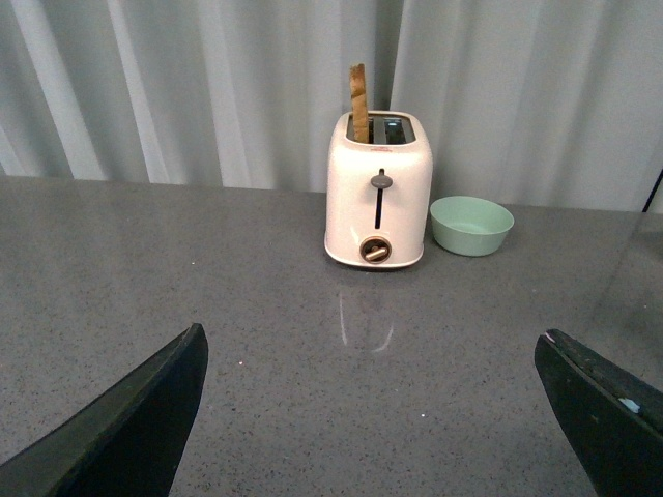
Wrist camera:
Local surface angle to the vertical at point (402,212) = 0°
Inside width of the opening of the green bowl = 4.5 in
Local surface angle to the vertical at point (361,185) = 4°
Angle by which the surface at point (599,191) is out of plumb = 4°
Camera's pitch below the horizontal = 31°
